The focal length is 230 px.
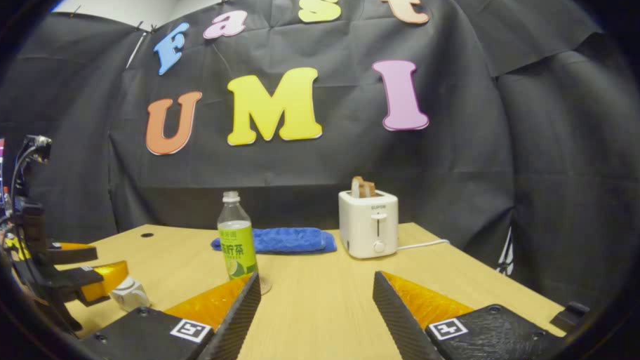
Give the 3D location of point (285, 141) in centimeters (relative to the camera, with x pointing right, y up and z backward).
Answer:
(-11.6, 14.9, -75.1)

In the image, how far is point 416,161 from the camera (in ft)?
2.307

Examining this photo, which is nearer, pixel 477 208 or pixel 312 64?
pixel 477 208

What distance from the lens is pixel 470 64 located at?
0.612 meters

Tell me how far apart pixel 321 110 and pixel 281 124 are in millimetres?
149

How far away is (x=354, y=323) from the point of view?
0.272 m

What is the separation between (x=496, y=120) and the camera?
24.05 inches

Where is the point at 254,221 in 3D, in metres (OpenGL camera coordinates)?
(-0.234, -0.168, -0.768)

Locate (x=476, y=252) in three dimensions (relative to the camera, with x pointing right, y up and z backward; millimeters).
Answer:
(587, -308, -651)

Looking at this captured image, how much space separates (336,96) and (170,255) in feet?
2.579

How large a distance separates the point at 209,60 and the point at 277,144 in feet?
1.943

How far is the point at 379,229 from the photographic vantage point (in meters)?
0.495

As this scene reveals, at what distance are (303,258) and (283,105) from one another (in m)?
0.574

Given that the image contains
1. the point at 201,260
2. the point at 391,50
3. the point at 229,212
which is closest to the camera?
the point at 229,212

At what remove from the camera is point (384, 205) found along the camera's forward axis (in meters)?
0.491

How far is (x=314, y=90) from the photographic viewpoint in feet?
2.430

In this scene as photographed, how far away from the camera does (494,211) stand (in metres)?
0.620

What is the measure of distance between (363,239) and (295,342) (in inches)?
12.51

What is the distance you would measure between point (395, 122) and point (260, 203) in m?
0.555

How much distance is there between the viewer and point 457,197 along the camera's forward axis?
675 mm

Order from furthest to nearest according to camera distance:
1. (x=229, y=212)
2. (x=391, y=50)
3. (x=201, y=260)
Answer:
1. (x=391, y=50)
2. (x=201, y=260)
3. (x=229, y=212)

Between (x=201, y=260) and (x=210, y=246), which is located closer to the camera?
(x=201, y=260)

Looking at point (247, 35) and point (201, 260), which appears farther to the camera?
point (247, 35)
